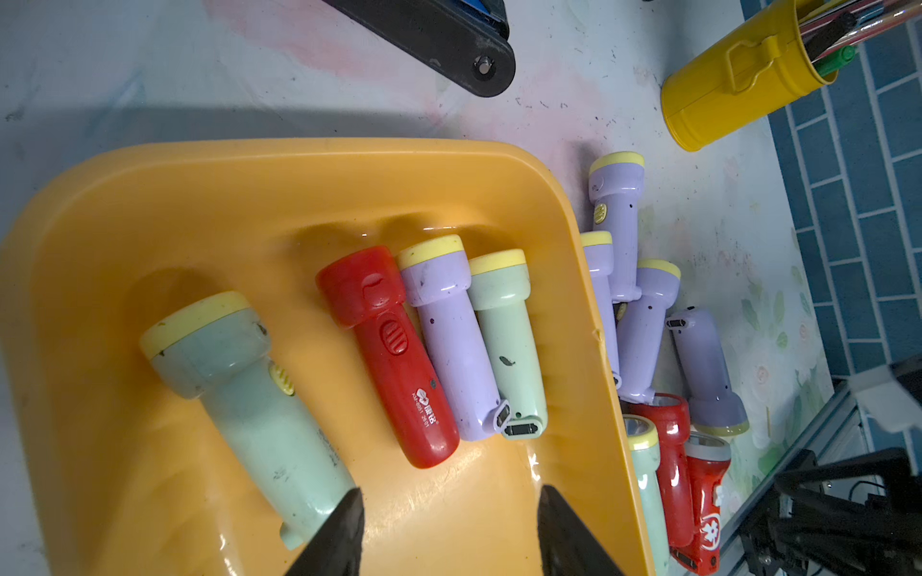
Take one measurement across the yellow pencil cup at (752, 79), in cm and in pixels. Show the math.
True size ≈ 8.5 cm
Edges: (729, 33), (769, 112)
Apparent size = √((769 − 729)² + (112 − 33)²) = 89 px
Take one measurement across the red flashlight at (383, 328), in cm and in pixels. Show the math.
True size ≈ 11.8 cm
Edges: (347, 256), (448, 457)
Apparent size = √((448 − 347)² + (457 − 256)²) = 225 px
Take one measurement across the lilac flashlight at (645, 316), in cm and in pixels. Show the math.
True size ≈ 12.2 cm
Edges: (626, 400), (658, 260)
Apparent size = √((658 − 626)² + (400 − 260)²) = 144 px
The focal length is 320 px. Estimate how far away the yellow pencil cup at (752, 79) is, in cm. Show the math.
Depth = focal length × true size ÷ apparent size = 320 × 8.5 ÷ 89 = 30.6 cm
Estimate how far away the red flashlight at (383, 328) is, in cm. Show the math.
Depth = focal length × true size ÷ apparent size = 320 × 11.8 ÷ 225 = 16.8 cm
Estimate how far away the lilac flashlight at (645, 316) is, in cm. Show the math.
Depth = focal length × true size ÷ apparent size = 320 × 12.2 ÷ 144 = 27.1 cm
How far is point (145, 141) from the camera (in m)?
0.172
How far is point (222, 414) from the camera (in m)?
0.144
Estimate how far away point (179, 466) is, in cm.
15.8
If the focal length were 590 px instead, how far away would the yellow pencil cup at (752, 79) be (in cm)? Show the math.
Depth = focal length × true size ÷ apparent size = 590 × 8.5 ÷ 89 = 56.3 cm
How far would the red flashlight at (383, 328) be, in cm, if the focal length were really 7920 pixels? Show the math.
Depth = focal length × true size ÷ apparent size = 7920 × 11.8 ÷ 225 = 415.4 cm
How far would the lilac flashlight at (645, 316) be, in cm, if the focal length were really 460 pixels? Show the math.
Depth = focal length × true size ÷ apparent size = 460 × 12.2 ÷ 144 = 39.0 cm
